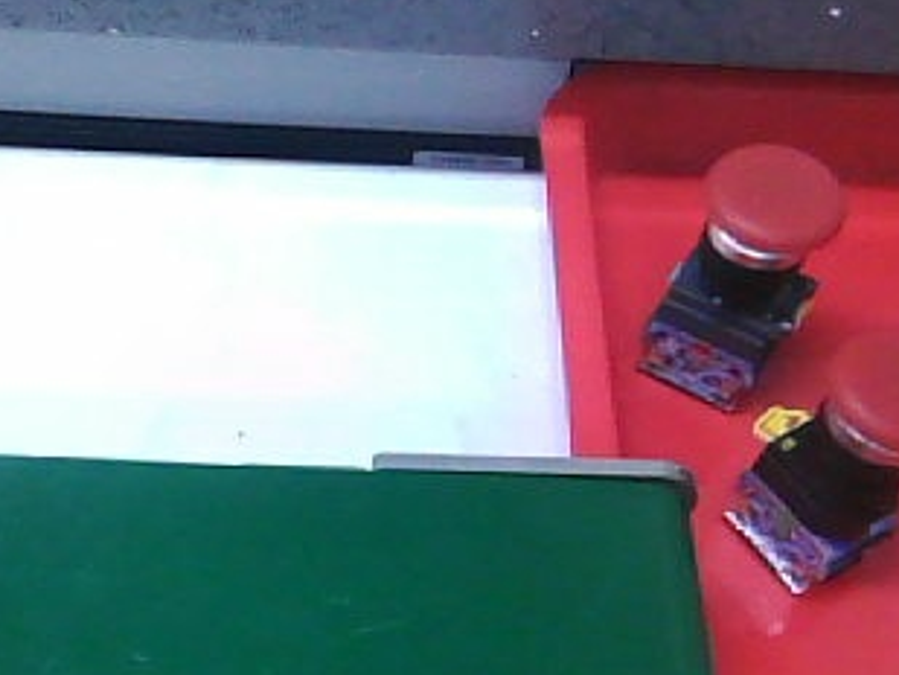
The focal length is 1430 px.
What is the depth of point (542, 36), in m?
0.44
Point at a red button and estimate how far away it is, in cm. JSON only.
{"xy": [775, 199], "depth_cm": 38.4}
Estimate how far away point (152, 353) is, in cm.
45.1
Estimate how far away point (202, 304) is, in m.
0.46
